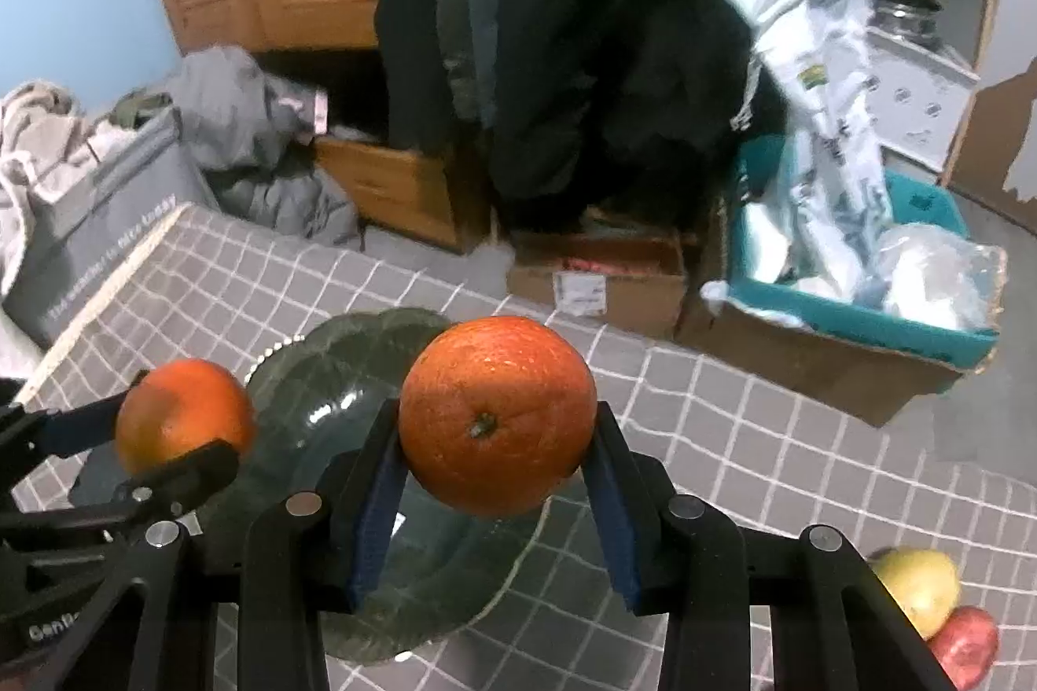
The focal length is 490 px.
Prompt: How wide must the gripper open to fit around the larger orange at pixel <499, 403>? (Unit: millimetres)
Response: 40 millimetres

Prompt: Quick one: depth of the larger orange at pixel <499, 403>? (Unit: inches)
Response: 3.5 inches

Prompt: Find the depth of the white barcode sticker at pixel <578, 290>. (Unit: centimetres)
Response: 70.4 centimetres

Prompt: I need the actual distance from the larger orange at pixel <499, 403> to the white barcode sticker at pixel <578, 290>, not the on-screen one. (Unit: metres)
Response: 0.628 metres

